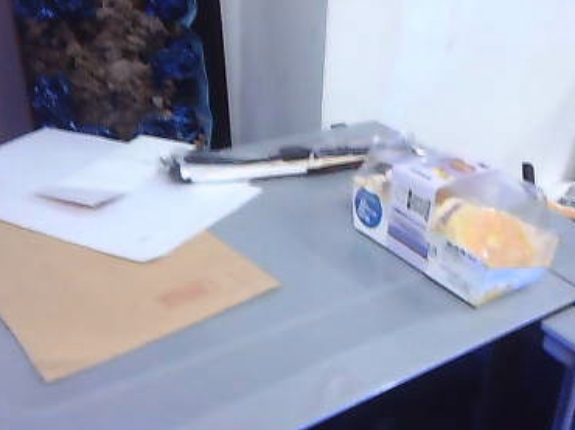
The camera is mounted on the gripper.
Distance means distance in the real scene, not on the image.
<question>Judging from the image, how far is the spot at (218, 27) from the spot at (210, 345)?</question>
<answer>~46.5 cm</answer>
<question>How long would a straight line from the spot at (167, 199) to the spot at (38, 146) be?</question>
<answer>Straight line: 14.3 cm.</answer>
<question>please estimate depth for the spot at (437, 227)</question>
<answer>Roughly 44.3 cm.</answer>
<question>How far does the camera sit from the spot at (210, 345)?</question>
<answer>The spot at (210, 345) sits about 39.4 cm away.</answer>
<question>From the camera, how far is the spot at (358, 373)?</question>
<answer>About 38.2 cm.</answer>
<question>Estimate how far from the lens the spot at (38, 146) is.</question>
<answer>Roughly 60.2 cm from the viewpoint.</answer>
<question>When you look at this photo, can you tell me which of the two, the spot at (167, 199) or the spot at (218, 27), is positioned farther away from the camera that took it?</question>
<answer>The spot at (218, 27) sits farther back.</answer>
